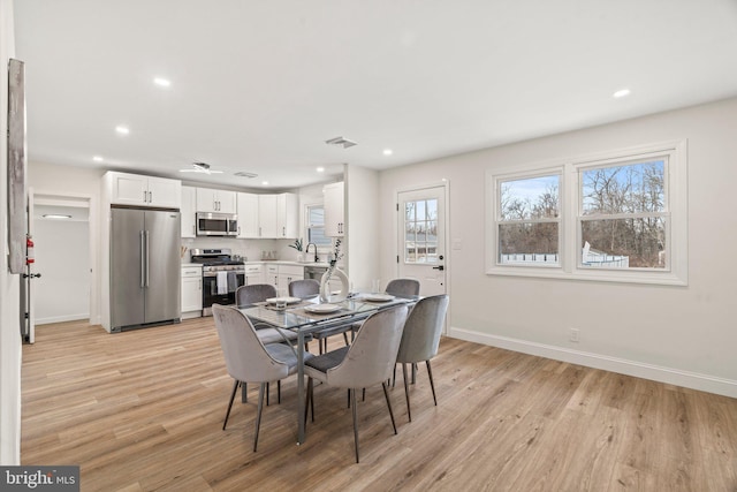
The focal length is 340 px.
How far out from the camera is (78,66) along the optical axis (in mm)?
2346

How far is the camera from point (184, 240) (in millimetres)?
6324

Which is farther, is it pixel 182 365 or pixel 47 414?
pixel 182 365

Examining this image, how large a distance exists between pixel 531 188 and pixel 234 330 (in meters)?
3.61

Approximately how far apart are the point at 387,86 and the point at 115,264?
185 inches

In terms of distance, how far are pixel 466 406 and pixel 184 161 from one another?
4.77 m

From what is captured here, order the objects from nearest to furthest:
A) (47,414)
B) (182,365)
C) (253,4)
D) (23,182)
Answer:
1. (23,182)
2. (253,4)
3. (47,414)
4. (182,365)

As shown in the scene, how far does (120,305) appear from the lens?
5000 millimetres

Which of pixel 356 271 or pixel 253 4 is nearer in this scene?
pixel 253 4

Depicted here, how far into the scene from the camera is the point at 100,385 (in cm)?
318

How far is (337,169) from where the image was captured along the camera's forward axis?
5500 mm

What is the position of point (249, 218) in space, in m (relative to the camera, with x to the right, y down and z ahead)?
(-2.36, -0.55, 6.81)

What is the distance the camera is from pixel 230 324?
2123 millimetres

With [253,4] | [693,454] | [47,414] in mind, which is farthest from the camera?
[47,414]

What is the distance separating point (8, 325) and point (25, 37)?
1.75 m

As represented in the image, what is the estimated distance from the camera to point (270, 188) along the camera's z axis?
7.37 meters

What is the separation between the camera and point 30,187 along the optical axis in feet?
15.7

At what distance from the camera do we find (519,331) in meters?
4.09

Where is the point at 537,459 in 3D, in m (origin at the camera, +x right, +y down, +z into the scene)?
(1.03, 1.29, 2.09)

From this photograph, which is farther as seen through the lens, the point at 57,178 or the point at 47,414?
the point at 57,178

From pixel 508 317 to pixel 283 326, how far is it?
3.01m

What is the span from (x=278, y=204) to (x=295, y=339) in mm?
4447

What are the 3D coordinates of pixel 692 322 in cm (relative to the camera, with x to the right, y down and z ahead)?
(288, 67, 306)
